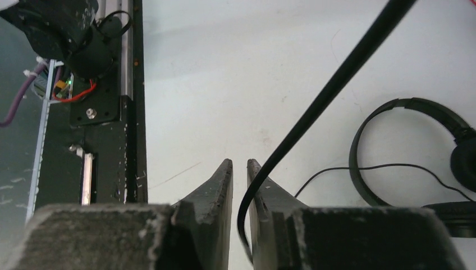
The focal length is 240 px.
If the photo is cropped starting at the lower edge, would the black headset at x=460, y=209 be removed before the padded black headband at x=430, y=108?
=> yes
A caption banner slides in from one edge of the photo. From which edge, bottom or top, must it come to cover the padded black headband at x=430, y=108 before the black headset at x=460, y=209?
=> top
